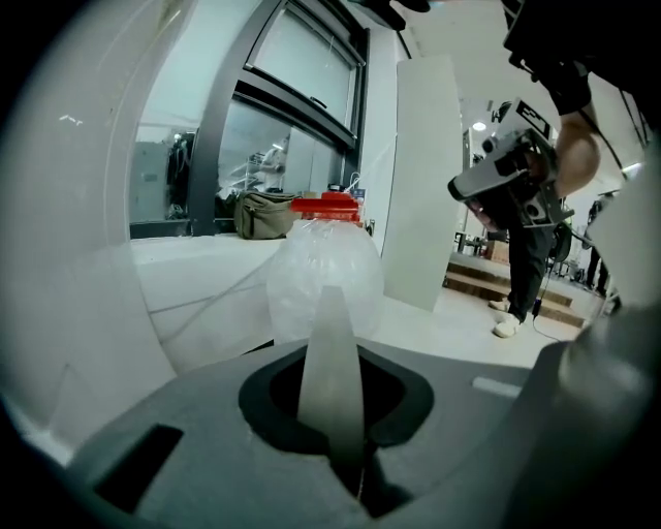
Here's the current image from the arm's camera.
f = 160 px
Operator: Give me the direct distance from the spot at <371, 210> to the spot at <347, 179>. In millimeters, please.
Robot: 318 millimeters
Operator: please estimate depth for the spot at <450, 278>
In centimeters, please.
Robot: 129.2 centimeters
